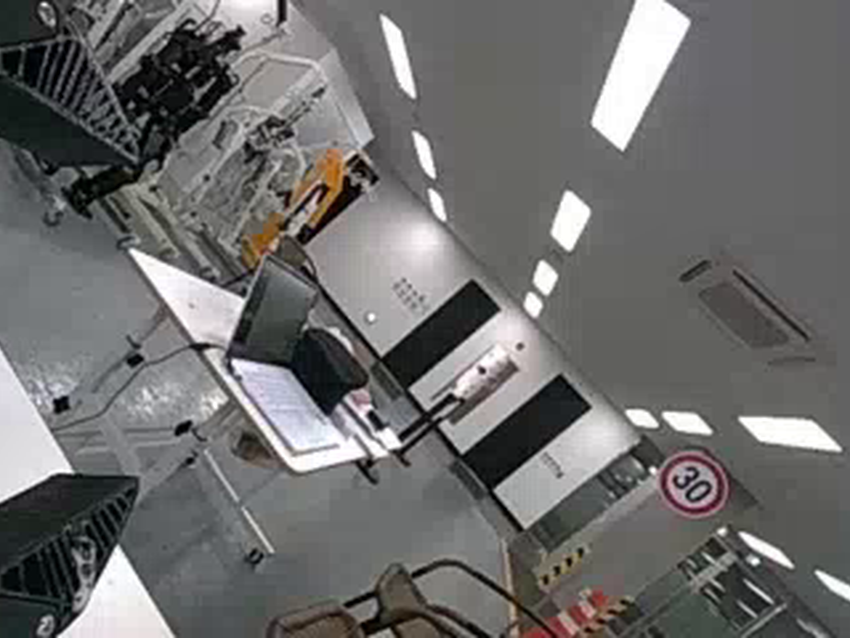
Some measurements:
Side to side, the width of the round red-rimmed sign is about 1.6 feet.
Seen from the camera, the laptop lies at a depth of 4.3 feet.
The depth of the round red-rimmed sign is 13.7 feet.
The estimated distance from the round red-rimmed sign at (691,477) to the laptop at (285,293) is 13.4 feet.
